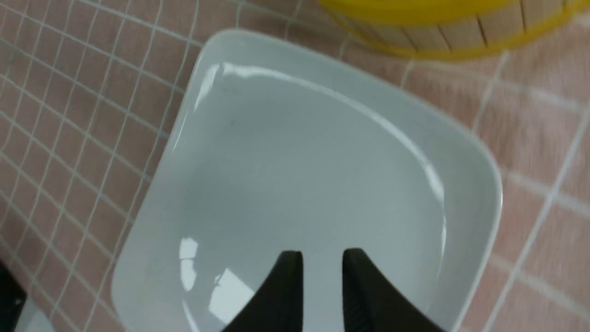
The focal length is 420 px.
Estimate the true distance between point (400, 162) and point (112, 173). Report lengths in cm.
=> Just about 30.0 centimeters.
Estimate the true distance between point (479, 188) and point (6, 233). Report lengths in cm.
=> Just about 55.7 centimeters.
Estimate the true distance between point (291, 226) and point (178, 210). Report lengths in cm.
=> Just about 10.8 centimeters.
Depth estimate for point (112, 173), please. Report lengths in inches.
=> Depth: 16.6 inches.
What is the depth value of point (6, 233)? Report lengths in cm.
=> Point (6, 233) sits about 52.4 centimeters away.
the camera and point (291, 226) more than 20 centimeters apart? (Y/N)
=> Y.
